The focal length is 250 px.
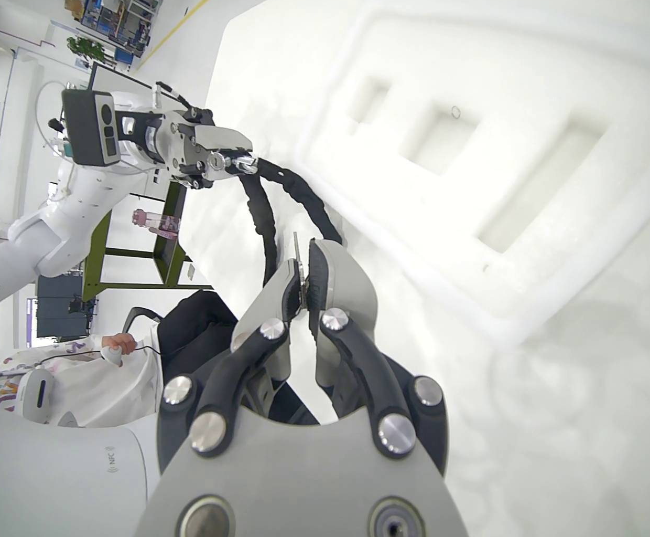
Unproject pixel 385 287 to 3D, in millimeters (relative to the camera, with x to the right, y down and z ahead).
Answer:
(63, 21, 277)

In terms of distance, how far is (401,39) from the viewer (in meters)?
0.226

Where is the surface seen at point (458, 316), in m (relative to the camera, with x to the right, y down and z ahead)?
(0.100, 0.037, 0.193)

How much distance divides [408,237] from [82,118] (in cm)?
31.2

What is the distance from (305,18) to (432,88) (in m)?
0.324

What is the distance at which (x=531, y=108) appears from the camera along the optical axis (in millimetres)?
164

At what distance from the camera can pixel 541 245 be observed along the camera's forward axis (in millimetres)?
161

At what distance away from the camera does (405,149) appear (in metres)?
0.228

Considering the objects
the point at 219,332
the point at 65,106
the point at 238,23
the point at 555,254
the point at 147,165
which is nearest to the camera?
the point at 555,254

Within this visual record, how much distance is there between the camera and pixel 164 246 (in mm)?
1292

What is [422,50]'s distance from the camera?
0.214 metres

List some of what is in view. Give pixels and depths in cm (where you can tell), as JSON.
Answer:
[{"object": "chain", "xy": [264, 223]}, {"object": "key", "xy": [303, 295], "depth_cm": 12.5}]

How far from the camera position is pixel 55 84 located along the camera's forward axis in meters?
4.257

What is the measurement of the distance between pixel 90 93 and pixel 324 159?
228 millimetres

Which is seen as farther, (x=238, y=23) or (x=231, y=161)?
(x=238, y=23)

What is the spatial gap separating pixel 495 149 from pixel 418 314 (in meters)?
0.155

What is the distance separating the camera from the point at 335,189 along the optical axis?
280 millimetres

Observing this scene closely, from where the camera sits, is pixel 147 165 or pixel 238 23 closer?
pixel 147 165
